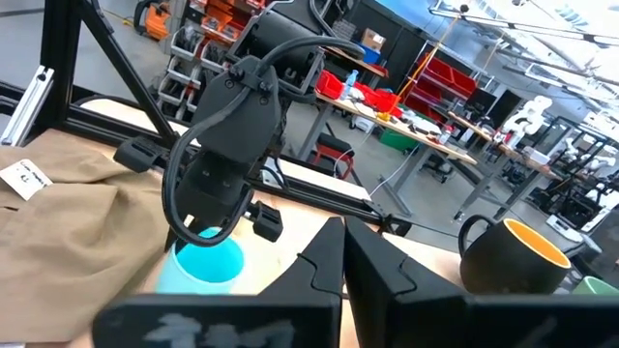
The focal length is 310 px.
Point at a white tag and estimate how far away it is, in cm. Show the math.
Pixel: (22, 174)
Edges: (11, 165), (38, 190)
Size in pixels = sqrt((38 - 11)^2 + (190 - 165)^2) = 37 px
Actual size ≈ 4.7 cm
Depth = focal length * actual size / size in pixels = 310 * 4.7 / 37 = 39.4 cm
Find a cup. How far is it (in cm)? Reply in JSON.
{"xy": [216, 267], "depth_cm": 39.0}
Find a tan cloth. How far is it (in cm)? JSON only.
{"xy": [82, 235], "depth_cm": 37.1}
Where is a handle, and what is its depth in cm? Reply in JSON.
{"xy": [476, 217], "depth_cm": 47.1}
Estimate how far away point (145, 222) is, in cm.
42.9
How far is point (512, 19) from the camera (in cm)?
451.4
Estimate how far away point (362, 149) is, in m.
4.083
